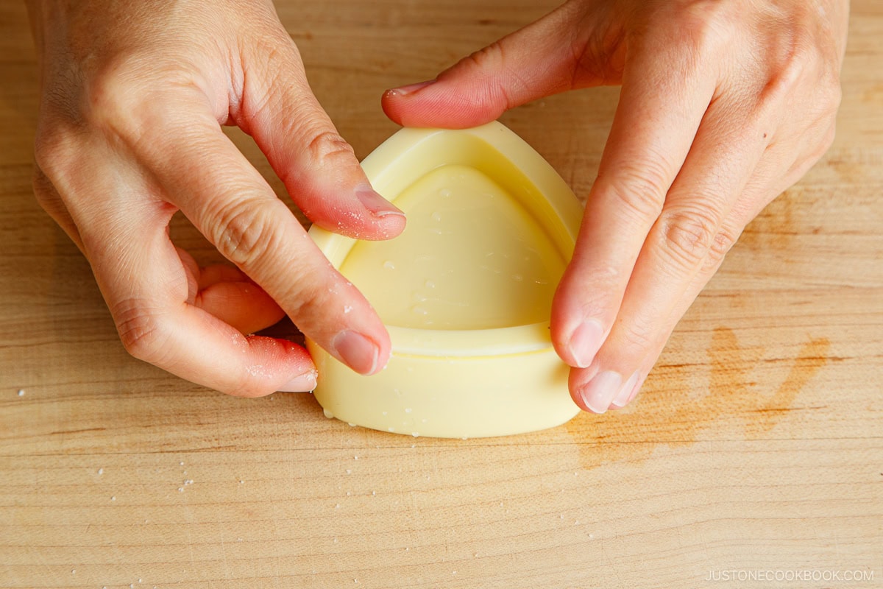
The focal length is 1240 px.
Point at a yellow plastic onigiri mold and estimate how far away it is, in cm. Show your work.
Position in the image: (458, 290)
Endpoints: (440, 435), (480, 128)
Apparent size = √((480 − 440)² + (435 − 128)²) = 310 px
True size ≈ 8.8 cm
Depth = focal length × true size ÷ apparent size = 1240 × 8.8 ÷ 310 = 35.2 cm
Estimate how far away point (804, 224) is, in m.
0.41
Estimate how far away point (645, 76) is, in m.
0.33
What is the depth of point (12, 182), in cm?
41.5
